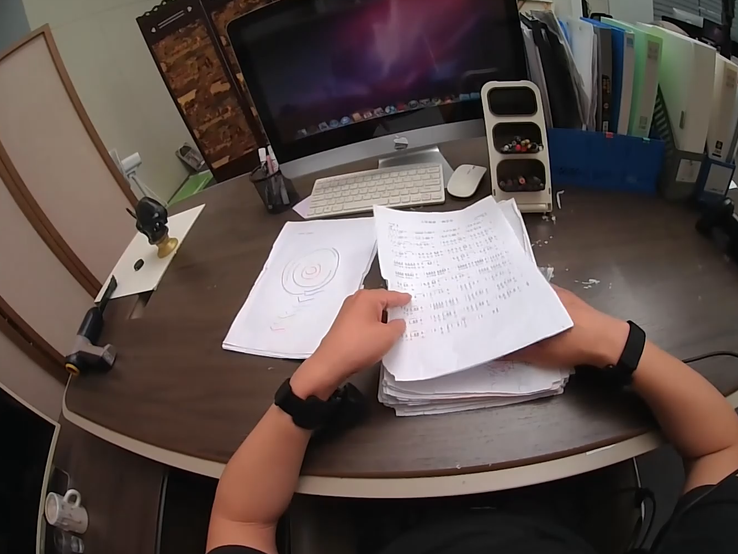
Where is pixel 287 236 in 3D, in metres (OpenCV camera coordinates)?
(-0.158, -0.079, 0.643)

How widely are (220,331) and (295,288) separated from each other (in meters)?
0.146

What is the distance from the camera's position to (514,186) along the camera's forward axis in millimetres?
502

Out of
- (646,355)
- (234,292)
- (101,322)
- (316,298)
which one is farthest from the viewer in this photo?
(101,322)

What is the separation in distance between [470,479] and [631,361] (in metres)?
0.205

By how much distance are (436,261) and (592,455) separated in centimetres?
32.6

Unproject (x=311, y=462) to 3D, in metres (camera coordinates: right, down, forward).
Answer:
(-0.067, 0.209, 0.337)

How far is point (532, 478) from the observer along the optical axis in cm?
28.9

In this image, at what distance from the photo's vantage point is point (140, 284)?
2.291 feet

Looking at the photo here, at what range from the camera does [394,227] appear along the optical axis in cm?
50.5

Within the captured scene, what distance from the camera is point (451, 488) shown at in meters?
0.303

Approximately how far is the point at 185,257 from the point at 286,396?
1.881 ft

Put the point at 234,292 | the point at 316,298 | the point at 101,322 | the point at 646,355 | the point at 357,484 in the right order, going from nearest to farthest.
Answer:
the point at 646,355
the point at 357,484
the point at 316,298
the point at 234,292
the point at 101,322

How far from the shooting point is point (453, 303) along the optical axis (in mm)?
398

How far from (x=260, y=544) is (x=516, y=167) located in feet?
2.266

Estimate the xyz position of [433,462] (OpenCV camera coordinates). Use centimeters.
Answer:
(6.7, 19.6, 31.6)

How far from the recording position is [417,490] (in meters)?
0.308

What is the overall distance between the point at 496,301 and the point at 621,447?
242 mm

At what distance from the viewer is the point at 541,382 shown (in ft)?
1.064

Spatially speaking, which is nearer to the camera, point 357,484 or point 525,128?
point 357,484

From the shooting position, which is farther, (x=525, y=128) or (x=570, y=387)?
(x=525, y=128)

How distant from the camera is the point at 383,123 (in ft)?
3.161

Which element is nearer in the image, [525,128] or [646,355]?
[646,355]
